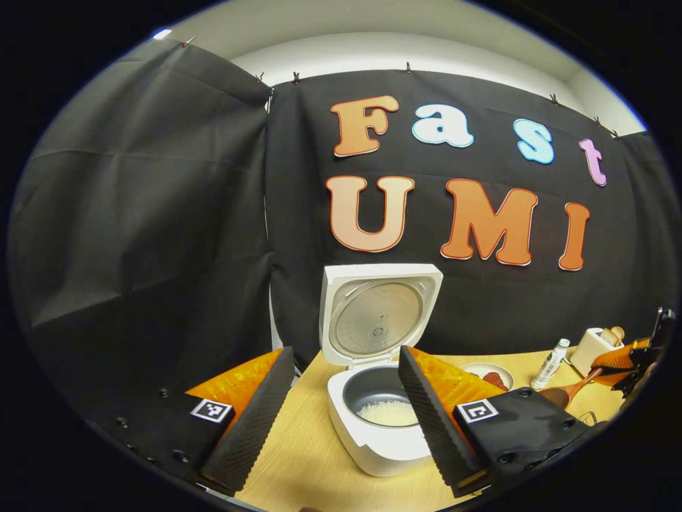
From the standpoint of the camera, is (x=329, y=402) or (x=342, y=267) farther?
(x=329, y=402)

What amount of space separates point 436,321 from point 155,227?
98.1cm

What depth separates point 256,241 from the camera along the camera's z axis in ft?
2.89

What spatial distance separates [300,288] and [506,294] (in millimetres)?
839

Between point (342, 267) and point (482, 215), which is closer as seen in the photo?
point (342, 267)

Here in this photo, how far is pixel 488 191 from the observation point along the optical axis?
2.165ft

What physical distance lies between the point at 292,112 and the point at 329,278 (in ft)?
3.32

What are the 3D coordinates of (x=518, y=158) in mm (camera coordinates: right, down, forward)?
(683, -430, 599)

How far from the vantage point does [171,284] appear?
509mm

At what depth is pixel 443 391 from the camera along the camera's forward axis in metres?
0.08

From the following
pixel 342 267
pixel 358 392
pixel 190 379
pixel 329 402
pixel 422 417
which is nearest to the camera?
pixel 422 417

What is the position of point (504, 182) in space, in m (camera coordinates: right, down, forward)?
(0.601, -0.310, 0.634)

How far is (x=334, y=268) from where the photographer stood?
1.077 ft

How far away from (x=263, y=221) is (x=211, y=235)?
0.965 ft

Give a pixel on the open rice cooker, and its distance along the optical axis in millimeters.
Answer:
(381, 419), 383 millimeters

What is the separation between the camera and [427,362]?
0.379ft

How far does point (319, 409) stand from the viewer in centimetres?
44.3

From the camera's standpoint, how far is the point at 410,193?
75.1 centimetres
